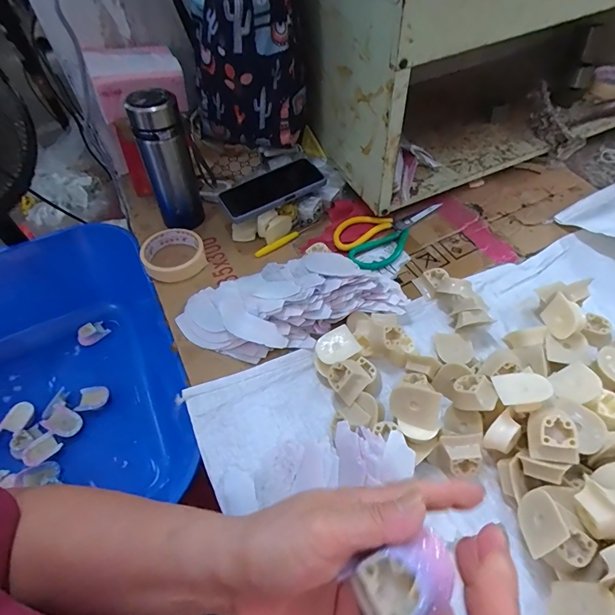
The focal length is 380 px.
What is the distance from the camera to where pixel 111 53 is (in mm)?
592

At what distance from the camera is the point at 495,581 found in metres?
0.17

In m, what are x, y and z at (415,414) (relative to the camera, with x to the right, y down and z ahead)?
(0.109, 0.109, 0.389)

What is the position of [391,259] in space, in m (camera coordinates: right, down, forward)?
(0.127, -0.073, 0.580)

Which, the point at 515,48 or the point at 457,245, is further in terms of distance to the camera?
the point at 515,48

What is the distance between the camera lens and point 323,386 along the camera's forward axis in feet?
1.57

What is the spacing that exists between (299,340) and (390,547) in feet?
1.05

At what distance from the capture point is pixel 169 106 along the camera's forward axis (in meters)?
0.49

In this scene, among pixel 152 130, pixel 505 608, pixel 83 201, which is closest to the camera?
pixel 505 608

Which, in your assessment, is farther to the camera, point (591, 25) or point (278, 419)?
point (591, 25)

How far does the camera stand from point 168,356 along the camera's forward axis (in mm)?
711

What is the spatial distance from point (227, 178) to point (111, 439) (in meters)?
0.50

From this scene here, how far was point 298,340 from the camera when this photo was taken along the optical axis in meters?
0.50

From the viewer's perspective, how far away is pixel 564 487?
358 mm

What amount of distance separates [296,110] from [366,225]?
8.25 inches

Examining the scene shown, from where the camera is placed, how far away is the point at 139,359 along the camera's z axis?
0.74 metres

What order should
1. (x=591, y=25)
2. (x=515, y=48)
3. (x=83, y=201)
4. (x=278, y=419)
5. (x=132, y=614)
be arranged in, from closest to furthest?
1. (x=132, y=614)
2. (x=278, y=419)
3. (x=591, y=25)
4. (x=515, y=48)
5. (x=83, y=201)

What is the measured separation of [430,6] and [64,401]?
78.3cm

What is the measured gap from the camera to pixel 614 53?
0.72 meters

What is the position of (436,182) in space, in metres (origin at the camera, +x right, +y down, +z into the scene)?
(0.207, -0.200, 0.613)

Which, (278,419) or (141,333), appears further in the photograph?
(141,333)

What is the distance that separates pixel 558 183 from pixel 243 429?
0.66m

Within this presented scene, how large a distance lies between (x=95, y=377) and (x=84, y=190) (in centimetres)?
69.8
